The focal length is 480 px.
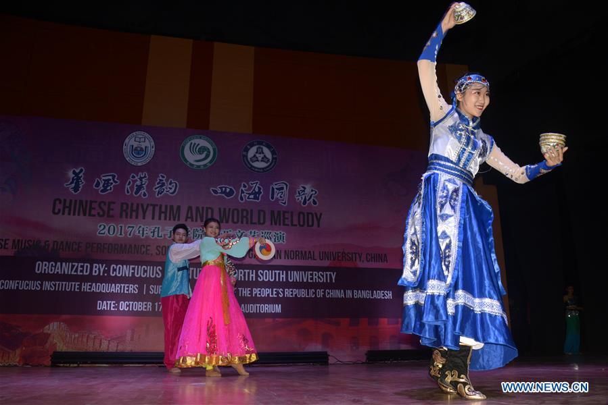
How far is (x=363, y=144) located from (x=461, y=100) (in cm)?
409

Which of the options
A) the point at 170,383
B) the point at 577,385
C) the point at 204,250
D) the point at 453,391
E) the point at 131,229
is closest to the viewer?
the point at 453,391

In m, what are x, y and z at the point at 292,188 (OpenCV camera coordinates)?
(-0.14, -0.17, 6.00)

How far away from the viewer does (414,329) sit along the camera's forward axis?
2104 millimetres

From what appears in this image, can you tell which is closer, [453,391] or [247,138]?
[453,391]

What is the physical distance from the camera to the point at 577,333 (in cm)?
733

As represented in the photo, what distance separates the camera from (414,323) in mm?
2119

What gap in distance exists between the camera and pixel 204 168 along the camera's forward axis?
5824mm

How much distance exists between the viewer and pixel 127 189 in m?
5.61

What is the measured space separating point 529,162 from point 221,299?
16.7 feet

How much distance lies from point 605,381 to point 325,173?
13.1 feet

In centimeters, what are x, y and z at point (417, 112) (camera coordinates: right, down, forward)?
(158, -125, 668)

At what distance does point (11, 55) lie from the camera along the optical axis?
225 inches

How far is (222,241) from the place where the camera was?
385 cm

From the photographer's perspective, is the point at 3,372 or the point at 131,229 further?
the point at 131,229

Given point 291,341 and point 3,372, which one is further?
point 291,341

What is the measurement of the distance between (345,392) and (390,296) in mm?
3676

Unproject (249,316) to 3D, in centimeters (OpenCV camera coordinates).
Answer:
(-63, 131, 554)

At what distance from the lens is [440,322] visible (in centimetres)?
198

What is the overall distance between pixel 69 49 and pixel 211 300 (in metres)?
3.96

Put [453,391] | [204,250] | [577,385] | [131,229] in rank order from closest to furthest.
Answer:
[453,391]
[577,385]
[204,250]
[131,229]

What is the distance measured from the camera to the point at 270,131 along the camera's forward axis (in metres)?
6.14

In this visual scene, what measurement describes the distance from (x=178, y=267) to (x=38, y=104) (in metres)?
2.77
